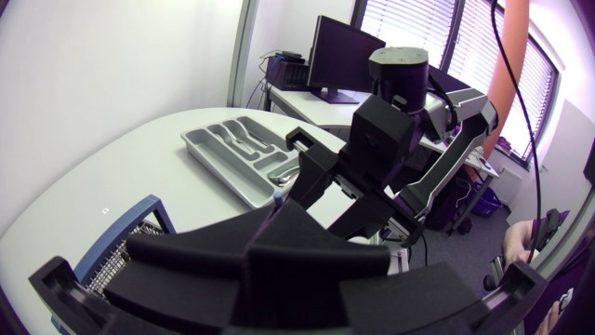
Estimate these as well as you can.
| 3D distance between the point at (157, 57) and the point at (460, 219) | 2488 millimeters |
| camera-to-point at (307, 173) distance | 189 millimeters |
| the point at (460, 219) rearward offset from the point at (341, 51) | 199 millimeters |
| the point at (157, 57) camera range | 669 millimeters |
